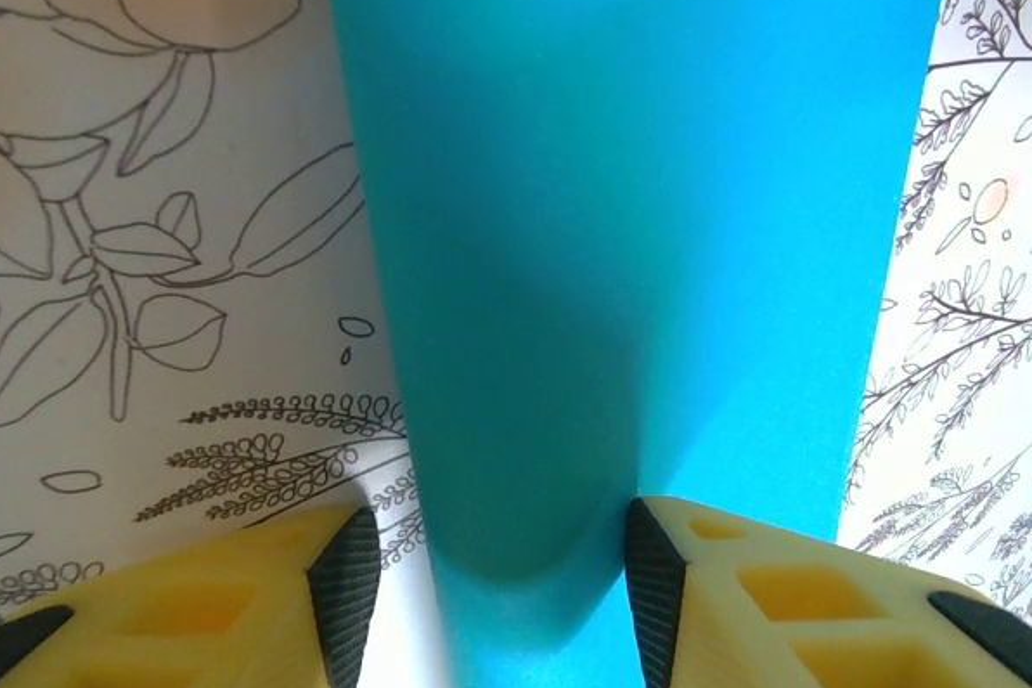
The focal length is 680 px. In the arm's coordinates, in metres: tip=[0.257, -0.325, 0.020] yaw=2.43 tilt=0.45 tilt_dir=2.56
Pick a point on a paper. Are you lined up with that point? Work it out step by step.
Paper: pixel (156, 344)
Going straight down, the gripper lands at: (489, 515)
Error right in the image ≈ -0.037 m
Error up in the image ≈ 0.035 m
Image right, in the arm's axes = (cos(yaw), sin(yaw)) = (cos(2.43), sin(2.43)) = (-0.757, 0.653)
Image up, in the arm's axes = (-sin(yaw), cos(yaw)) = (-0.653, -0.757)
Move = error right × image right + error up × image up = -0.037 × (-0.757, 0.653) + 0.035 × (-0.653, -0.757) = (0.005, -0.051) m
Target = tip + move = (0.257, -0.325) + (0.005, -0.051) = (0.262, -0.376) m
Distance to move = √(0.005² + (-0.051)²) = 0.051 m
Lined up (within 0.02 m)? 0.051 ≥ 0.02, so no
